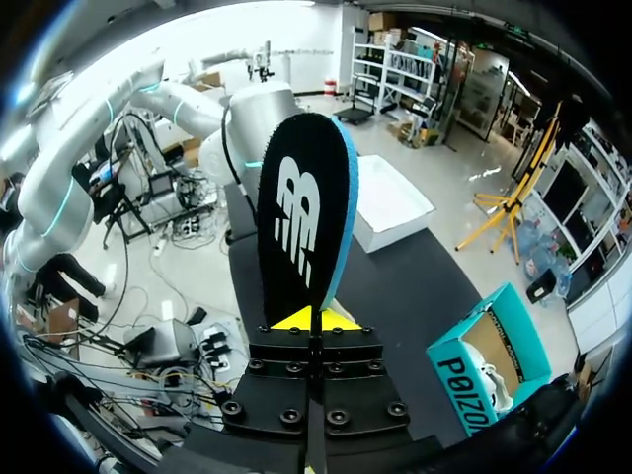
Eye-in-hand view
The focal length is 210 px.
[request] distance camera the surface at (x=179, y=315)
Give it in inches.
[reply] 46.5in
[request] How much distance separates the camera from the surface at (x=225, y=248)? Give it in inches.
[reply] 61.4in
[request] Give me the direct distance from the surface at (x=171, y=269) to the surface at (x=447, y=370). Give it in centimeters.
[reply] 186.3cm
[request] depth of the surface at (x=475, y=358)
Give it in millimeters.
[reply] 348mm
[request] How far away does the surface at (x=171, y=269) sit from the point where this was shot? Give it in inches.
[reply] 55.5in
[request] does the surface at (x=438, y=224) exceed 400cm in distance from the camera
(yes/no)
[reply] no
